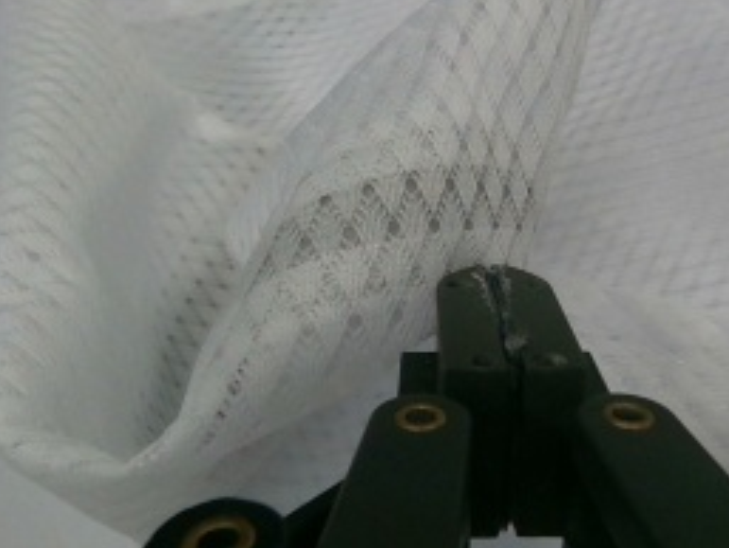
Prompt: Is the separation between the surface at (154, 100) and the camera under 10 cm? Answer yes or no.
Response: no

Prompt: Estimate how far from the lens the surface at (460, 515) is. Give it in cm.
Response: 5.6 cm

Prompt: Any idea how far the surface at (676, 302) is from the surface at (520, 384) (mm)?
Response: 96 mm

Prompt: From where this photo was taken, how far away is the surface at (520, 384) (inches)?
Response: 3.0 in

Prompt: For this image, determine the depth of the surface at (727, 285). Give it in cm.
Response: 14.7 cm

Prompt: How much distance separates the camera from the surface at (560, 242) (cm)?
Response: 17.0 cm

